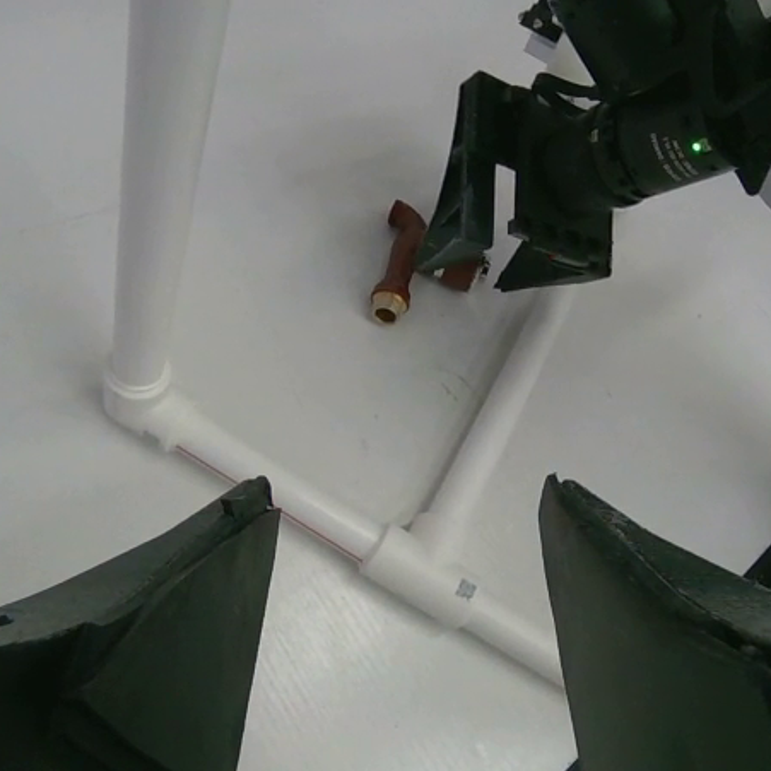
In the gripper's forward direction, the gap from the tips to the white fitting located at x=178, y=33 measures 125 millimeters.
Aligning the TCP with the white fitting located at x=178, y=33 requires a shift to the left.
